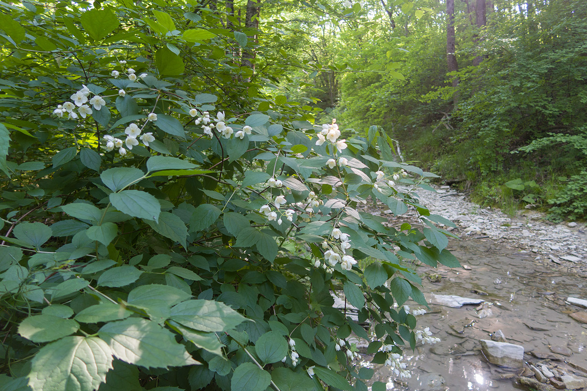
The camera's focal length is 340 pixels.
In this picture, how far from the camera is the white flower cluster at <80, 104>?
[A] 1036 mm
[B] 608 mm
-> B
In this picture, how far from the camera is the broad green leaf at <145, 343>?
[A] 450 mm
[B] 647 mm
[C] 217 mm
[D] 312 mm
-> D
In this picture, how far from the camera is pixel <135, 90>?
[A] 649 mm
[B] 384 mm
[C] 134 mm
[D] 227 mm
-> A
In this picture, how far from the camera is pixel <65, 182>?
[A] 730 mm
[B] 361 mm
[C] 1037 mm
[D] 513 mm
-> A
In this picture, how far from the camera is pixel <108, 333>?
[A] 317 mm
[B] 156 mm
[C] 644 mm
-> A
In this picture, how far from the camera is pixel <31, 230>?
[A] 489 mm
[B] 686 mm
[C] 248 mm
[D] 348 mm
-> A
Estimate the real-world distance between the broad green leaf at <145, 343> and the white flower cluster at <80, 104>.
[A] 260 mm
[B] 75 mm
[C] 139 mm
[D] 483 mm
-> D
